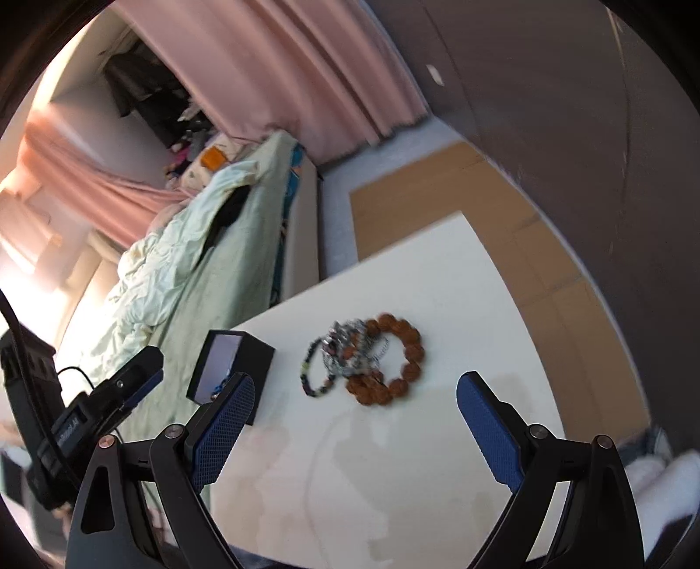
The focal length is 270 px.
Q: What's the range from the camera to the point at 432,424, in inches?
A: Approximately 8.0 inches.
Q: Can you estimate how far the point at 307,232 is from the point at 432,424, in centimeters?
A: They're about 90.4 centimeters apart.
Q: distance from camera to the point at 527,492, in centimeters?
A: The depth is 4.2 centimeters.
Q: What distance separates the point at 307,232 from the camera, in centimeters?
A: I'd say 99.5 centimeters.
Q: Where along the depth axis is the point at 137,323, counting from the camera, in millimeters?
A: It's about 734 millimeters away.
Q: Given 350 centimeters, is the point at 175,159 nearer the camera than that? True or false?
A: true
